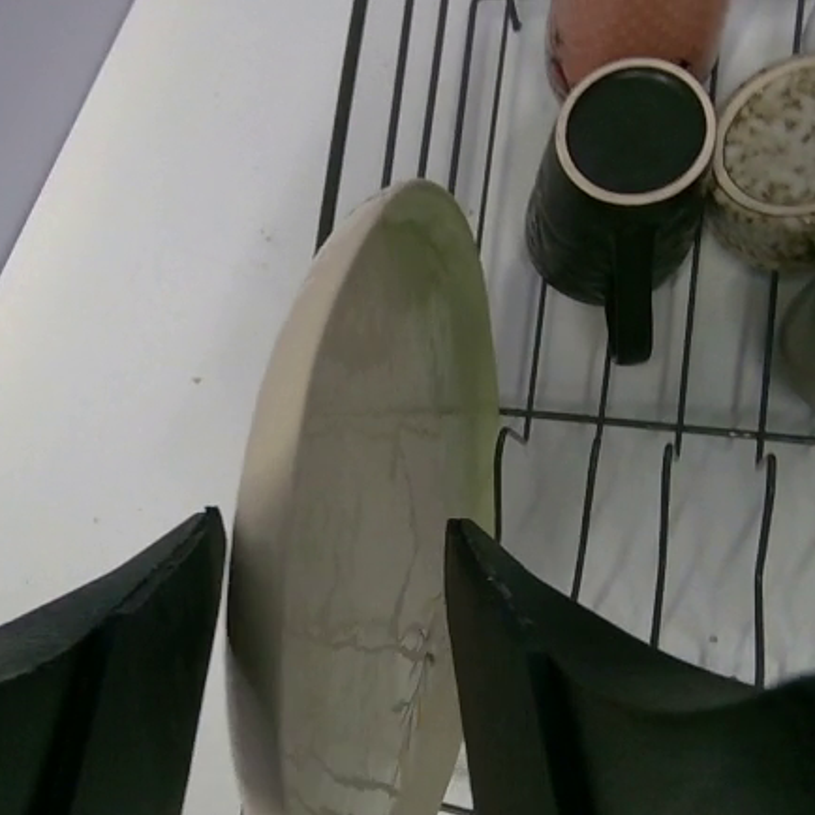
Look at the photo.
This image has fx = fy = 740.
**Which side, left or right, should the arm veer to avoid clipping the dark mug at x=620, y=183?**
Left

**In OpenGL-style texture coordinates with v = 0 at the bottom of the image, which has the smaller v, the dark mug at x=620, y=183 or the pink mug at x=596, y=27?**
The dark mug

**If a pan meant to centre the pink mug at x=596, y=27 went the wrong way, which edge of the view would the pink mug at x=596, y=27 drift toward, left or right?**
Right

